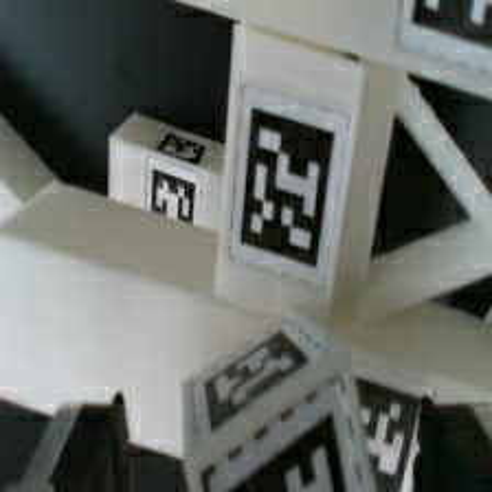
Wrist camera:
In this photo, of the small tagged white chair block at x=295, y=108 and the small cube at x=280, y=411, the one closer to the camera is the small cube.
Measured across, the black-and-white square tag at x=291, y=152 comes to 1 inch.
The small tagged white chair block at x=295, y=108 has a width of 1 inch.
